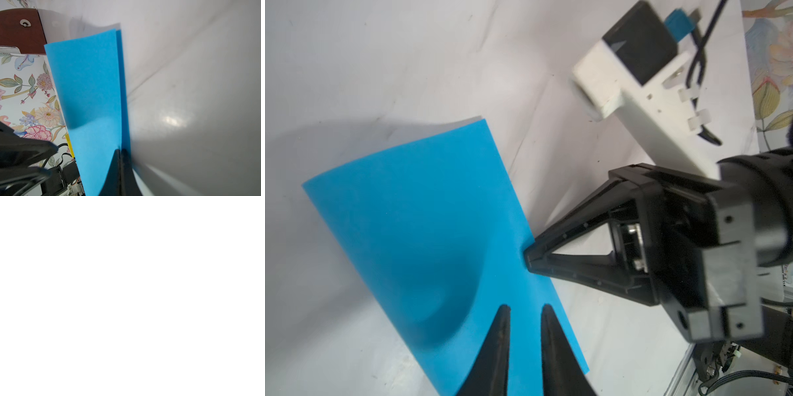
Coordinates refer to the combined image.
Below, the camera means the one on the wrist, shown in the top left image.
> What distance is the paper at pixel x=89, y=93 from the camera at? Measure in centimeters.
8.7 centimeters
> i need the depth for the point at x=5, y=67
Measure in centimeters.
45.8 centimeters
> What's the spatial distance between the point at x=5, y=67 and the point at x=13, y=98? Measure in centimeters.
14.3 centimeters
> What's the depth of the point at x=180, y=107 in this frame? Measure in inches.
1.8 inches
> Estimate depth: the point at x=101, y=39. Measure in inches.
2.4 inches
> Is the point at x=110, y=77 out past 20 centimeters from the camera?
No
